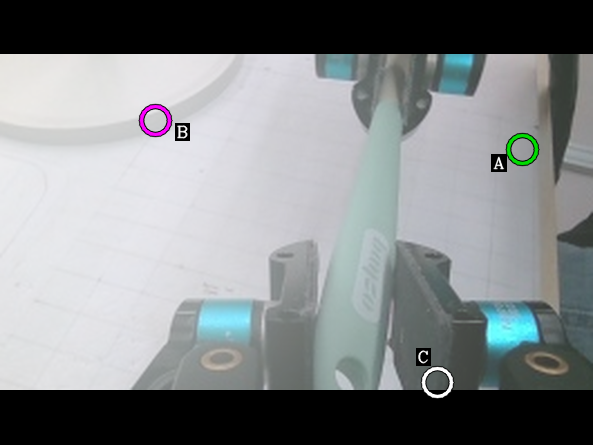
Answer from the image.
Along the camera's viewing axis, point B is 31.3 centimetres out.
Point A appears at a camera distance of 31.4 centimetres.
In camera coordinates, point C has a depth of 7.6 centimetres.
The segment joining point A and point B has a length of 23.6 centimetres.
